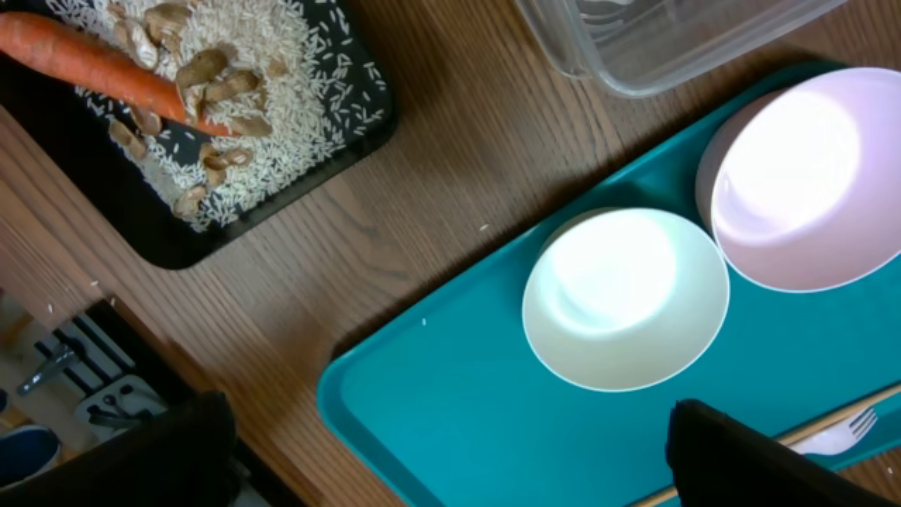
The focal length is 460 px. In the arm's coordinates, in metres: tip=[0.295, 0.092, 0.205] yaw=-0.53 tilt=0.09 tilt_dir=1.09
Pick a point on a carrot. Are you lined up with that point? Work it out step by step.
Carrot: pixel (64, 54)
Spot straight below the gripper: (453, 188)
Offset right in the picture ≈ -0.214 m
Offset up in the picture ≈ 0.078 m
Picture right, in the arm's axes = (cos(yaw), sin(yaw)) = (cos(-0.53), sin(-0.53)) = (0.863, -0.506)
Picture up, in the arm's axes = (-sin(yaw), cos(yaw)) = (0.506, 0.863)
Move = offset right × picture right + offset up × picture up = -0.214 × (0.863, -0.506) + 0.078 × (0.506, 0.863) = (-0.145, 0.176) m
Target = tip + move = (0.295, 0.092) + (-0.145, 0.176) = (0.150, 0.268) m
Length of the move = √((-0.145)² + 0.176²) = 0.228 m
Lined up (within 0.02 m)? 0.228 ≥ 0.02, so no
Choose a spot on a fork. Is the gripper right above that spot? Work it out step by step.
Fork: pixel (836, 438)
Spot straight below the gripper: (453, 188)
Offset right in the picture ≈ 0.297 m
Offset up in the picture ≈ -0.191 m
Picture right, in the arm's axes = (cos(yaw), sin(yaw)) = (cos(-0.53), sin(-0.53)) = (0.863, -0.506)
Picture up, in the arm's axes = (-sin(yaw), cos(yaw)) = (0.506, 0.863)
Move = offset right × picture right + offset up × picture up = 0.297 × (0.863, -0.506) + (-0.191) × (0.506, 0.863) = (0.160, -0.315) m
Target = tip + move = (0.295, 0.092) + (0.160, -0.315) = (0.455, -0.223) m
Length of the move = √(0.160² + (-0.315)²) = 0.353 m
Lined up (within 0.02 m)? 0.353 ≥ 0.02, so no
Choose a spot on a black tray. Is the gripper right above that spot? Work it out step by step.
Black tray: pixel (38, 99)
Spot straight below the gripper: (453, 188)
Offset right in the picture ≈ -0.251 m
Offset up in the picture ≈ 0.054 m
Picture right, in the arm's axes = (cos(yaw), sin(yaw)) = (cos(-0.53), sin(-0.53)) = (0.863, -0.506)
Picture up, in the arm's axes = (-sin(yaw), cos(yaw)) = (0.506, 0.863)
Move = offset right × picture right + offset up × picture up = -0.251 × (0.863, -0.506) + 0.054 × (0.506, 0.863) = (-0.189, 0.174) m
Target = tip + move = (0.295, 0.092) + (-0.189, 0.174) = (0.106, 0.266) m
Length of the move = √((-0.189)² + 0.174²) = 0.257 m
Lined up (within 0.02 m)? 0.257 ≥ 0.02, so no
